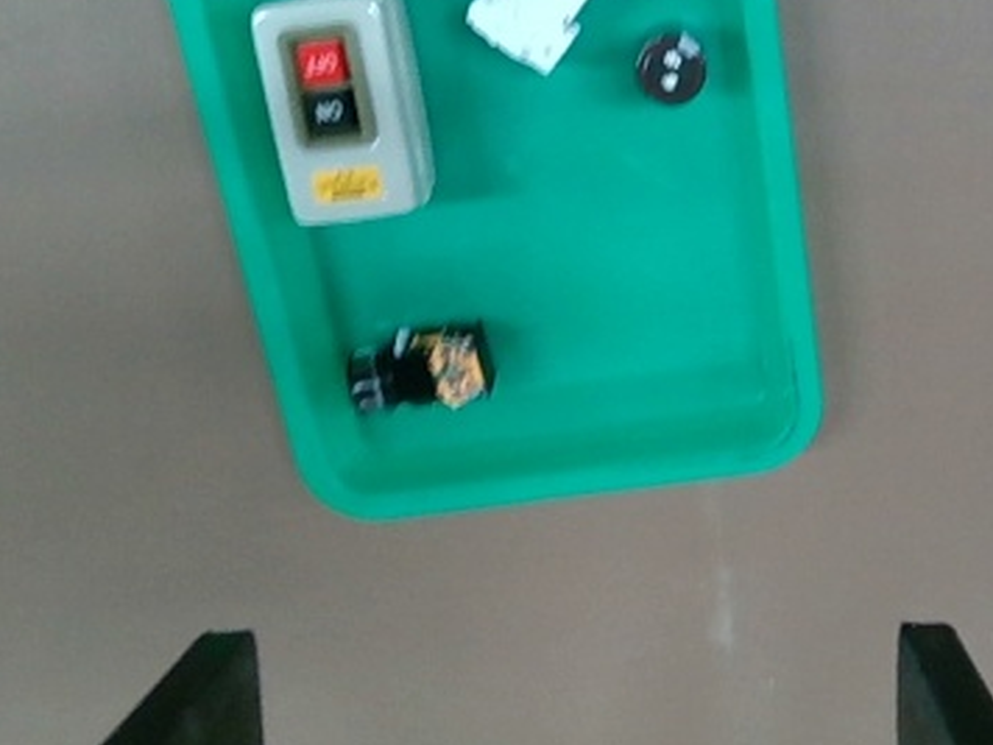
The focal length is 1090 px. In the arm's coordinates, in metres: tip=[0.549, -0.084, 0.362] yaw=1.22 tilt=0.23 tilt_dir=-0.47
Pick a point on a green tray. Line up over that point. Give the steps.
Green tray: pixel (757, 283)
Where the gripper would land: (651, 129)
Gap right in the image: about 0.050 m
Gap up in the image: about -0.076 m
Image right, in the arm's axes = (cos(yaw), sin(yaw)) = (cos(1.22), sin(1.22)) = (0.344, 0.939)
Image up, in the arm's axes = (-sin(yaw), cos(yaw)) = (-0.939, 0.344)
Move = gap right * image right + gap up * image up = 0.050 * (0.344, 0.939) + (-0.076) * (-0.939, 0.344) = (0.089, 0.021) m
Target = tip + move = (0.549, -0.084) + (0.089, 0.021) = (0.638, -0.063) m
Length of the move = sqrt(0.089^2 + 0.021^2) = 0.091 m
Lined up already (within 0.02 m)? 0.091 >= 0.02, so no
